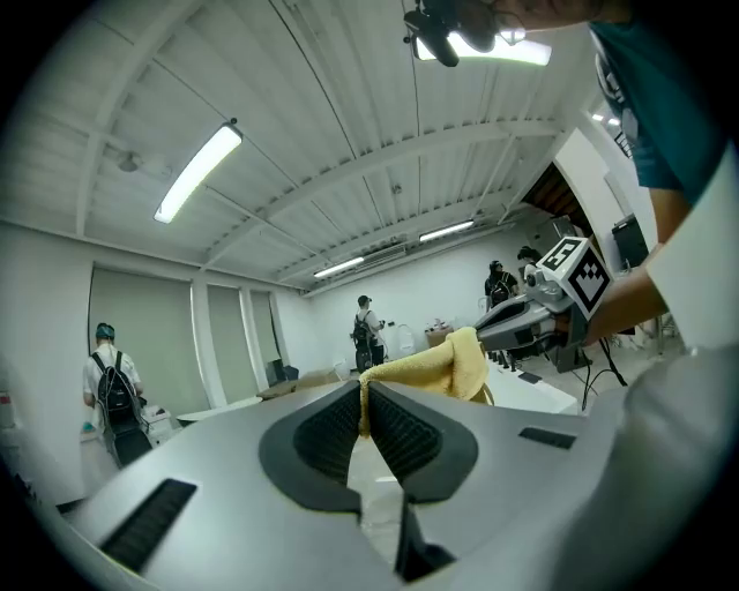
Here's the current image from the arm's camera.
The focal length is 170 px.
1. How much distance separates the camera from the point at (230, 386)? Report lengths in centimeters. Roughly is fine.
239 cm
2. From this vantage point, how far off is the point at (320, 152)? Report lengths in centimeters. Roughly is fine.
151 cm
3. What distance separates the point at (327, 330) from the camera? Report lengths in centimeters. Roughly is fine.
536 cm
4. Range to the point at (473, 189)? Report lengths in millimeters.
2766 mm
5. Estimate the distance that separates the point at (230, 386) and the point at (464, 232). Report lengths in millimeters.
6497 mm
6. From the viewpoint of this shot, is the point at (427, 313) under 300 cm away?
no
